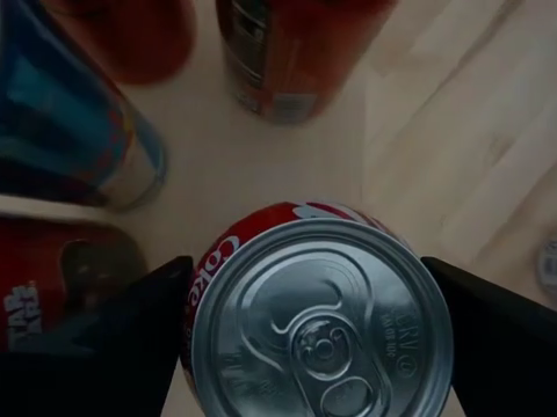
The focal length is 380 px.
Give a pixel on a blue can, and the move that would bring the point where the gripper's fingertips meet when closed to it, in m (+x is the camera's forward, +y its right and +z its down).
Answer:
[26, 110], offset (-0.025, -0.066, -0.042)

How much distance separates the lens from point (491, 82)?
0.37 metres

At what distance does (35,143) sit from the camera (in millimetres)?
94

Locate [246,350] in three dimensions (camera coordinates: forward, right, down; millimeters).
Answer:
(73, -6, 28)

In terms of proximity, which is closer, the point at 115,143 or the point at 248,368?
the point at 248,368

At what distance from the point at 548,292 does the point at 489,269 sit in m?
0.06

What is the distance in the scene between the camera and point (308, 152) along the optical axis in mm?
199

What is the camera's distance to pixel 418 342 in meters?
0.08

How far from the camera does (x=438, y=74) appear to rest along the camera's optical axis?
36.4 centimetres

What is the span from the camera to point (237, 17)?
120mm

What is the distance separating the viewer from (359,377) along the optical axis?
0.241ft

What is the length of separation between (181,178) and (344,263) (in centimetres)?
13.4

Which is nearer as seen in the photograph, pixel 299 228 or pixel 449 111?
pixel 299 228

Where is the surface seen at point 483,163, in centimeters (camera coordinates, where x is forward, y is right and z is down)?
(36.3, 19.7, -4.3)

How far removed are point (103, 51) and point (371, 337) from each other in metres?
0.16

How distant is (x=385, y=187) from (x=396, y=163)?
0.02 m

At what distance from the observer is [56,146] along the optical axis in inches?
4.04

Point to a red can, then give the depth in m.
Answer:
(318, 313), 0.074 m

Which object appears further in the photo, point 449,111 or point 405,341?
point 449,111
